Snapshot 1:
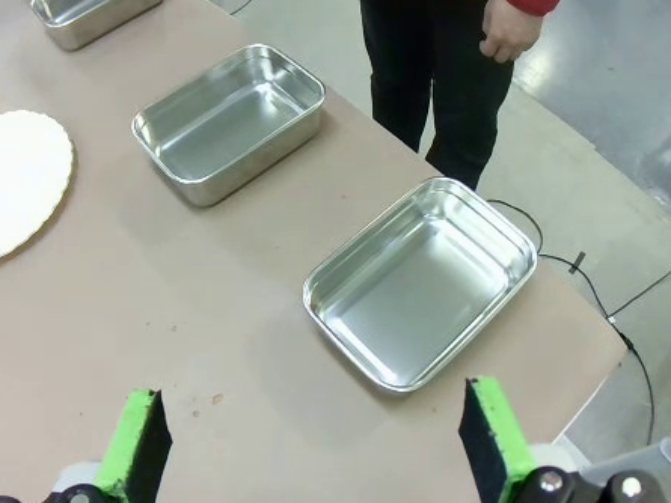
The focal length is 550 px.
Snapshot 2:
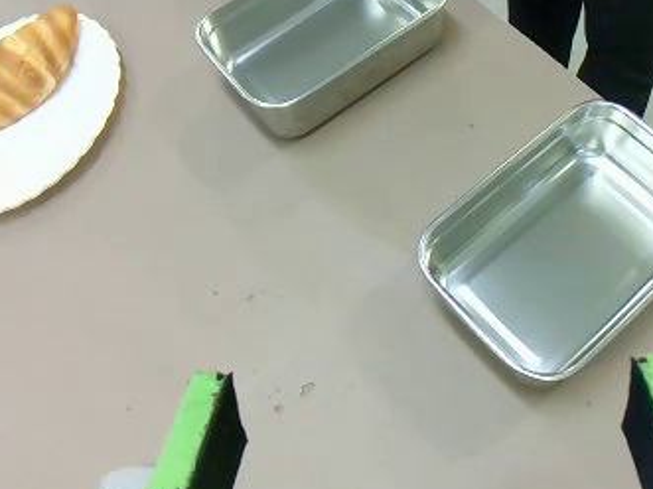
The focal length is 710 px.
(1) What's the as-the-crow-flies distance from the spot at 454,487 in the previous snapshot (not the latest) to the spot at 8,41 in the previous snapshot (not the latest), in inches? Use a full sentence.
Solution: The direct distance between the spot at 454,487 in the previous snapshot (not the latest) and the spot at 8,41 in the previous snapshot (not the latest) works out to 33.4 inches.
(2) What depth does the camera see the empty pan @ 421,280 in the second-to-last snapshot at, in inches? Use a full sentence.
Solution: Relative to the camera, the empty pan @ 421,280 in the second-to-last snapshot sits at a depth of 19.5 inches.
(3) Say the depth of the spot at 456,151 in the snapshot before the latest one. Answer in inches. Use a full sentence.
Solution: Looking through the camera, the spot at 456,151 in the snapshot before the latest one is about 46.0 inches away.
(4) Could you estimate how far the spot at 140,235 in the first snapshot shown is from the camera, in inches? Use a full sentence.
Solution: The z-distance from the camera to the spot at 140,235 in the first snapshot shown is 20.5 inches.
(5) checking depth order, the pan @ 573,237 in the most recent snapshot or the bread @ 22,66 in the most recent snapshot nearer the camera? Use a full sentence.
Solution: For the pan @ 573,237 in the most recent snapshot versus the bread @ 22,66 in the most recent snapshot, closer to the camera is the pan.
